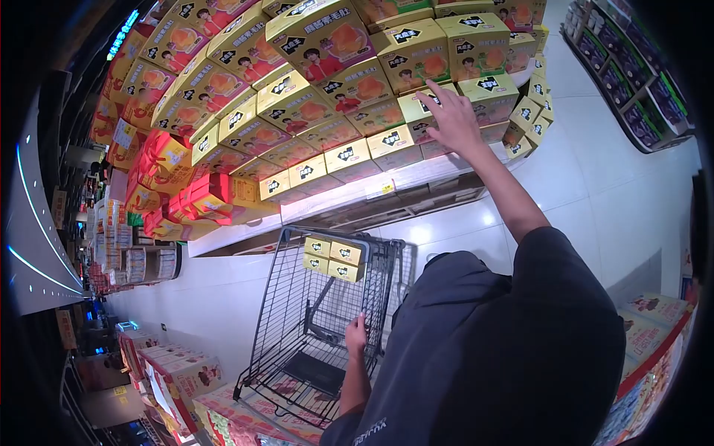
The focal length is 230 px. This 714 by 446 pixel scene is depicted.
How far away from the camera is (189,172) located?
562 mm

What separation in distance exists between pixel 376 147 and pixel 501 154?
382mm

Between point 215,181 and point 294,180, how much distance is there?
0.239m

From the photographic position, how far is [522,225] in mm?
329

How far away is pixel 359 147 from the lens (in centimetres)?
58.1

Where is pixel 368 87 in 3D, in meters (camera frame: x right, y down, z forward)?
(0.018, -0.267, 0.378)

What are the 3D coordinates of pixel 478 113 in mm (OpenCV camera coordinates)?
(260, -247, 402)

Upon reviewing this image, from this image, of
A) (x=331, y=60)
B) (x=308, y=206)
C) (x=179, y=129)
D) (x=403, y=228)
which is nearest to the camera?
(x=331, y=60)

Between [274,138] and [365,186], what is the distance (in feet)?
1.061

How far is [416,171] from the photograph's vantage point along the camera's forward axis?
0.661 m

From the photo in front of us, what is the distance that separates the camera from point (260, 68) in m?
0.338

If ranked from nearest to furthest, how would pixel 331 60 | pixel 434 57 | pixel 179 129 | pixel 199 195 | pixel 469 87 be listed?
pixel 331 60
pixel 434 57
pixel 469 87
pixel 179 129
pixel 199 195

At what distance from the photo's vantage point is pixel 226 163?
0.525m

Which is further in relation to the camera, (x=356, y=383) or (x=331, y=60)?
(x=356, y=383)

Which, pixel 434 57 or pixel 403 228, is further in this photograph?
pixel 403 228

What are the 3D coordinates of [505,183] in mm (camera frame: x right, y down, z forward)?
(258, -77, 340)

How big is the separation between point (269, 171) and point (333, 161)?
8.09 inches

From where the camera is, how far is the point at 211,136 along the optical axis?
43.4 centimetres

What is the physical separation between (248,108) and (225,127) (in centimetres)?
7.7

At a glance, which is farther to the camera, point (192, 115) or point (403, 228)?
point (403, 228)

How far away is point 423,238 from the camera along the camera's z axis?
58.83 inches

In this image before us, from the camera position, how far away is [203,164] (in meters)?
0.475

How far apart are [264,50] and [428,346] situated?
0.572 metres
